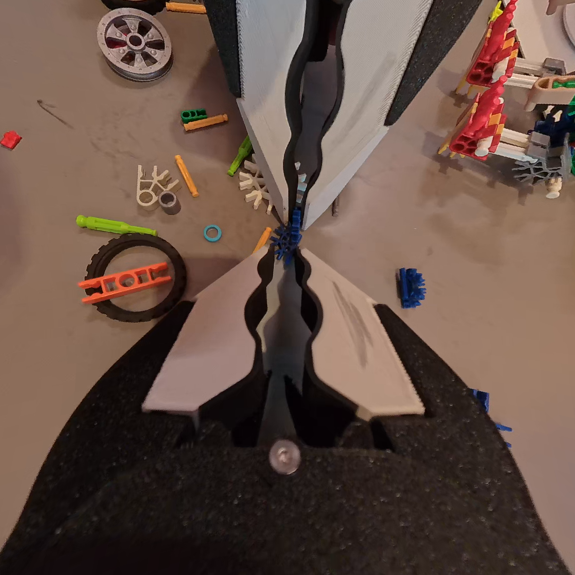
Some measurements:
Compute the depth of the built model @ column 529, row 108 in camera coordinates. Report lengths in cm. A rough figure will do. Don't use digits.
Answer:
thirteen centimetres
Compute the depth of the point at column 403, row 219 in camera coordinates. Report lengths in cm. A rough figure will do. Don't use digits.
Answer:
seventeen centimetres
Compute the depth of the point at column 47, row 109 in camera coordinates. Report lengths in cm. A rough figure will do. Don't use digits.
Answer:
fifteen centimetres
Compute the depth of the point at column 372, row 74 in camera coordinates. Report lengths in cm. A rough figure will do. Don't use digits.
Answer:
ten centimetres
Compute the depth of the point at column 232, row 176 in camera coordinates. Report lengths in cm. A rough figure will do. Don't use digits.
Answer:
sixteen centimetres
